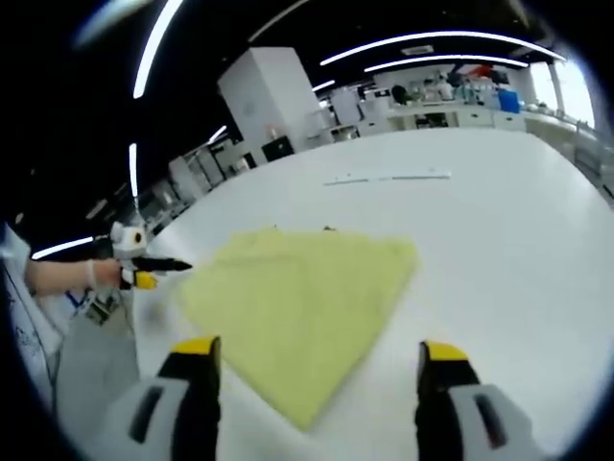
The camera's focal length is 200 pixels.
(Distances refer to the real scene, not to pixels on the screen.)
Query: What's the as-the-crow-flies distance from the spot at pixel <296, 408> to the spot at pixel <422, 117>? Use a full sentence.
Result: In the real scene, the spot at pixel <296, 408> and the spot at pixel <422, 117> are separated by 503.8 cm, point to point.
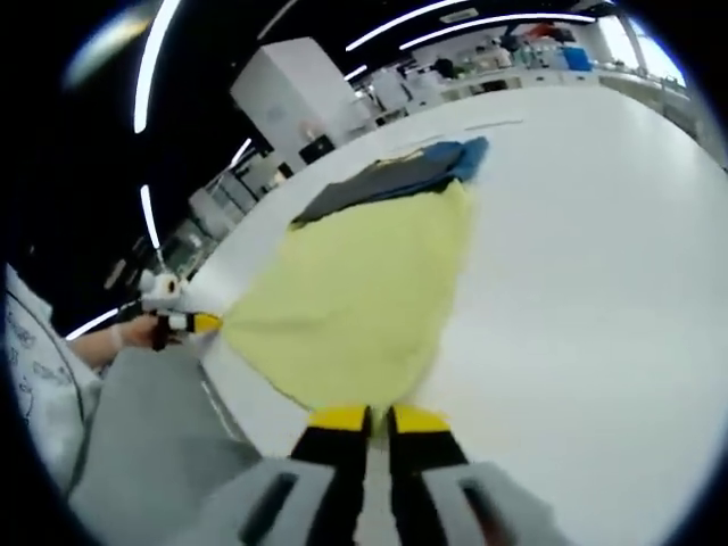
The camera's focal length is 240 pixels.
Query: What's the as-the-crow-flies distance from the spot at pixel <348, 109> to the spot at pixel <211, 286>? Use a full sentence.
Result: In the real scene, the spot at pixel <348, 109> and the spot at pixel <211, 286> are separated by 255.7 cm, point to point.
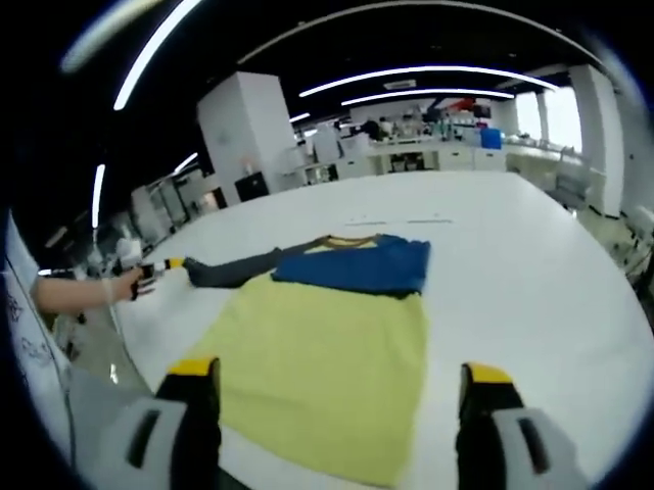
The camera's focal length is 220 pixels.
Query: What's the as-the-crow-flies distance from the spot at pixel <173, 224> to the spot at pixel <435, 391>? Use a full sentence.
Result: In the real scene, the spot at pixel <173, 224> and the spot at pixel <435, 391> are separated by 598.7 cm, point to point.
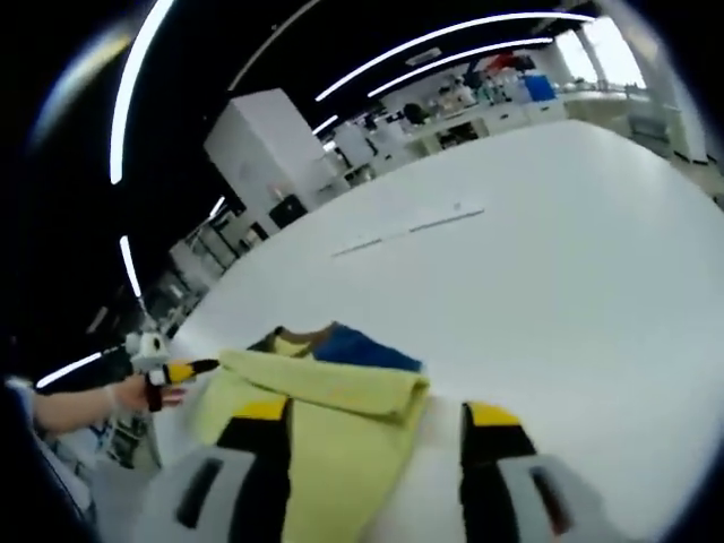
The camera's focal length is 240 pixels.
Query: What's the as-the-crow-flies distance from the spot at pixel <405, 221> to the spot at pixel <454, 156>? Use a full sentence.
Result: In the real scene, the spot at pixel <405, 221> and the spot at pixel <454, 156> are separated by 39.7 cm, point to point.
